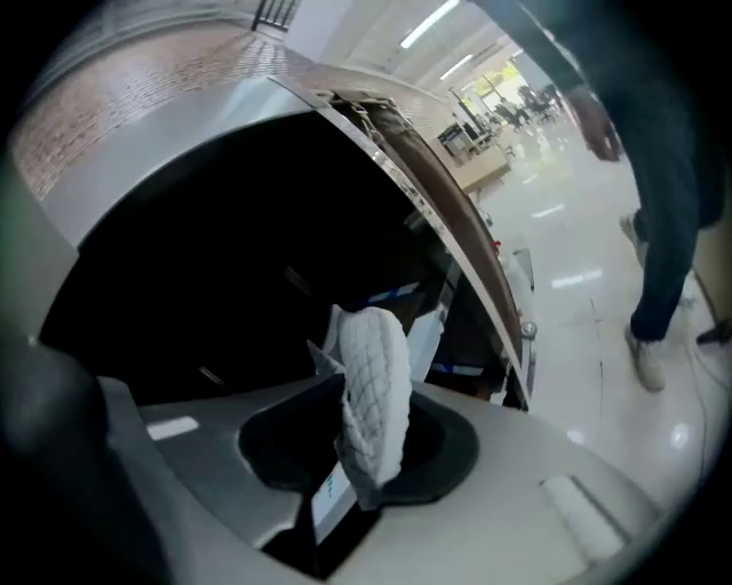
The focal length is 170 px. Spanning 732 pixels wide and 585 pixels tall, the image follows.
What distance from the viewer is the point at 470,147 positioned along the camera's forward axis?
6.405 ft

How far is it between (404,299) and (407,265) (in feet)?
0.17

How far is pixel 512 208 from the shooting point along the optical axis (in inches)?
53.40

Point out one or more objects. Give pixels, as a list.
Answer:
- white quilted slipper (372, 389)

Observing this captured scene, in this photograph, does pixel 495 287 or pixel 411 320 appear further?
pixel 495 287

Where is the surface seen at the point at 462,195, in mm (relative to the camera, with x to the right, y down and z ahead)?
(215, -212, 330)

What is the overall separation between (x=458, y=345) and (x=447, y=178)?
1.158 feet

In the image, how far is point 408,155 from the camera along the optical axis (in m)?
0.23

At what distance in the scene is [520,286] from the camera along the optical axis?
57.8 cm

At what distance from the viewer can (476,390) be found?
1.079 feet

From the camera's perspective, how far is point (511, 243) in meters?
1.12

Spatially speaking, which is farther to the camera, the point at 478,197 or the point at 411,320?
the point at 478,197

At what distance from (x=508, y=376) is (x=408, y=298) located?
319 mm

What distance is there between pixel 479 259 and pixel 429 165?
0.675 feet

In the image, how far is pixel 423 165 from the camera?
0.25 metres

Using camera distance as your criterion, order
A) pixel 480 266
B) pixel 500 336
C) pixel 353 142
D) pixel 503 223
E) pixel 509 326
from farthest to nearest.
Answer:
pixel 503 223, pixel 509 326, pixel 480 266, pixel 500 336, pixel 353 142

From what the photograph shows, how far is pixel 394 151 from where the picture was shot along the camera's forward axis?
20.9 cm

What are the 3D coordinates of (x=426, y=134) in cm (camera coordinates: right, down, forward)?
(75.4, -199.0, 169.0)
